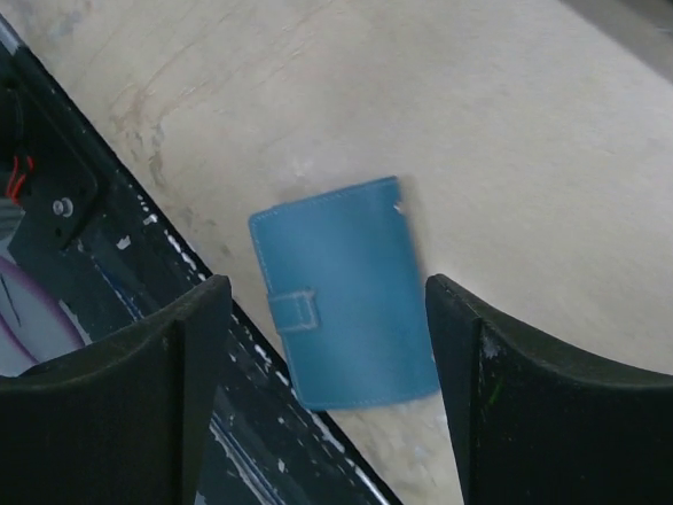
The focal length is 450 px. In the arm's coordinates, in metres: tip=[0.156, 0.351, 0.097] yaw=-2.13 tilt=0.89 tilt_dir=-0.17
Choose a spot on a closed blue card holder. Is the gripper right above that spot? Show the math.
Closed blue card holder: at (346, 298)
Going straight down, the gripper lands at: (386, 259)
Gap right in the picture ≈ -0.017 m
Gap up in the picture ≈ -0.019 m
Picture right, in the arm's axes = (cos(yaw), sin(yaw)) = (cos(-2.13), sin(-2.13)) = (-0.531, -0.848)
Picture up, in the arm's axes = (-sin(yaw), cos(yaw)) = (0.848, -0.531)
Move = gap right × picture right + gap up × picture up = -0.017 × (-0.531, -0.848) + (-0.019) × (0.848, -0.531) = (-0.007, 0.025) m
Target = tip + move = (0.156, 0.351) + (-0.007, 0.025) = (0.149, 0.376) m
Distance to move = √((-0.007)² + 0.025²) = 0.026 m
Lined up (within 0.02 m)? 0.026 ≥ 0.02, so no
